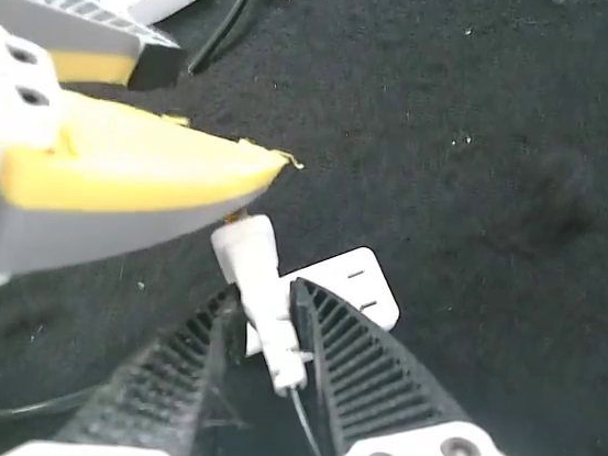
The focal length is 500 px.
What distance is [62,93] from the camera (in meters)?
0.09

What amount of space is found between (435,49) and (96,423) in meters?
0.22

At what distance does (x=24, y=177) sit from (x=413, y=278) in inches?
6.03

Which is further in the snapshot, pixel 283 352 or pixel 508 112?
pixel 508 112

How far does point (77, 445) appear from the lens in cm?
7.5

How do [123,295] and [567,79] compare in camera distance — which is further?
[567,79]

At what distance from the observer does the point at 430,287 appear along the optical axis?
19.7 centimetres

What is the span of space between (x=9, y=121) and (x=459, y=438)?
0.08 m

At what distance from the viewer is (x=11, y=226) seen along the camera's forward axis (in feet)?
0.26

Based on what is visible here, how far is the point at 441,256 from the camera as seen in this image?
0.20 m

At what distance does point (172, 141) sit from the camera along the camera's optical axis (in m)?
0.10

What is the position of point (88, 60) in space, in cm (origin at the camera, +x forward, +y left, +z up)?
(12.5, 5.4, 4.2)

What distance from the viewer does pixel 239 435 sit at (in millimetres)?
177

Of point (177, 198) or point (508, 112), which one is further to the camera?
point (508, 112)

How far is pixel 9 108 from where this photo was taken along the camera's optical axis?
0.07 m

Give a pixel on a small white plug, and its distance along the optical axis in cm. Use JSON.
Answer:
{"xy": [246, 254], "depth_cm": 12.1}

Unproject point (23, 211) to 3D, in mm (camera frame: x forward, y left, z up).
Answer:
(78, 43, 3)

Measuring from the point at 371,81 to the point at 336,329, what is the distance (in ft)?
0.53
